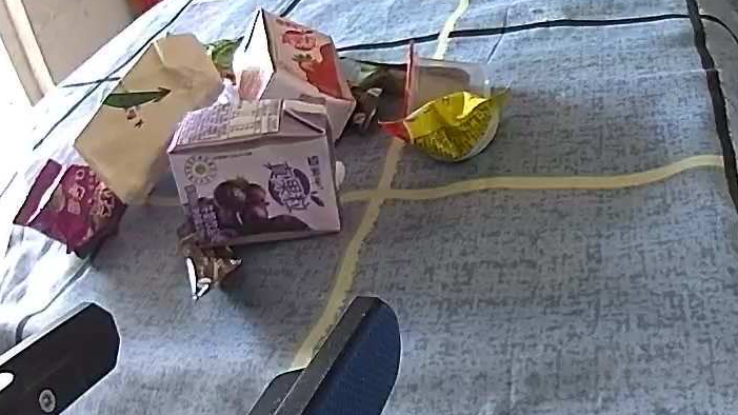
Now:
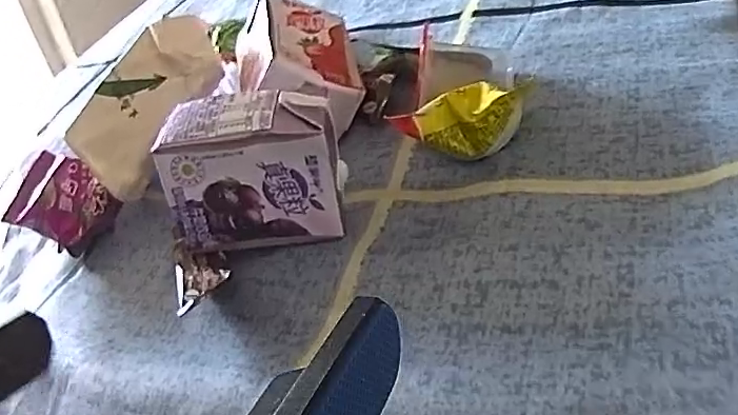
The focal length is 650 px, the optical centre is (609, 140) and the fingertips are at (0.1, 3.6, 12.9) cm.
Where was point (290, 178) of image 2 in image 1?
[293, 177]
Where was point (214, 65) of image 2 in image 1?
[213, 80]
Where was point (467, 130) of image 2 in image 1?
[452, 133]
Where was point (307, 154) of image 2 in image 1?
[310, 155]
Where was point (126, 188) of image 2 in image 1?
[133, 192]
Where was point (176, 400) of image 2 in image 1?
[192, 376]
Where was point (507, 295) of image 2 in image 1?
[491, 273]
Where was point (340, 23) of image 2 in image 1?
[329, 42]
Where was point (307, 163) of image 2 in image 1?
[310, 163]
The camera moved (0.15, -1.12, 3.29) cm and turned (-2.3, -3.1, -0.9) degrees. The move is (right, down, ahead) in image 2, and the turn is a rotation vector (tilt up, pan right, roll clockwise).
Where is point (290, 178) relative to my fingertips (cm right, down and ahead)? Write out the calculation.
In image 1: (293, 177)
Lens distortion: noticeable, but triangulation still works here
Without the rotation = (293, 177) rotated by (2.3, 3.1, 0.9) degrees = (335, 146)
Shift in x = 335 - 290 = 45 px
Pixels from centre = 335 - 609 = -274 px
Depth = (focal length × move right - pixels from centre × move ahead) / shift = (650 × 0.15 - (-274) × 3.29) / 45 = (97.5 - (-901.46)) / 45 = 998.96 / 45 = 22.2 cm
Right of the camera ≈ -12.0 cm
Down from the camera ≈ 1.4 cm
From the fingertips = (right, down, depth) - fingertips = (-12.0, 1.4, 22.2) - (0.1, 3.6, 12.9) = (-12.1, -2.2, 9.3) cm
Between the fingers? no
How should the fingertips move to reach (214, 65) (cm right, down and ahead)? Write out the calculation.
In image 1: (213, 80)
Lens distortion: noticeable, but triangulation still works here
Without the rotation = (213, 80) rotated by (2.3, 3.1, 0.9) degrees = (259, 50)
Shift in x = 259 - 214 = 45 px
Pixels from centre = 259 - 609 = -350 px
Depth = (focal length × move right - pixels from centre × move ahead) / shift = (650 × 0.15 - (-350) × 3.29) / 45 = (97.5 - (-1151.5)) / 45 = 1249 / 45 = 27.8 cm
Right of the camera ≈ -19.6 cm
Down from the camera ≈ -3.7 cm
From the fingertips = (right, down, depth) - fingertips = (-19.6, -3.7, 27.8) - (0.1, 3.6, 12.9) = (-19.7, -7.3, 14.9) cm
Between the fingers? no
